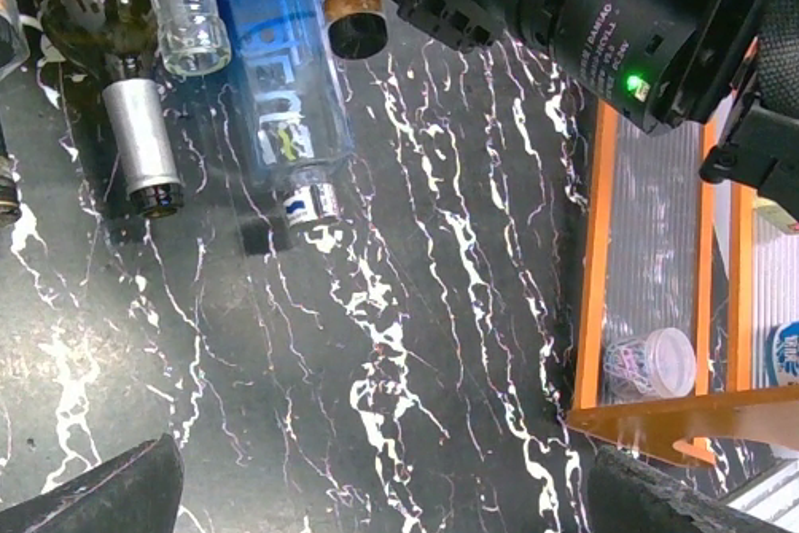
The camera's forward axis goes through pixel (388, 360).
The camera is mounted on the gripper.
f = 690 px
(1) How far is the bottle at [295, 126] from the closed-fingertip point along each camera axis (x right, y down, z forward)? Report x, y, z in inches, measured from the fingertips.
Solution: -2.1, -6.2, 10.3
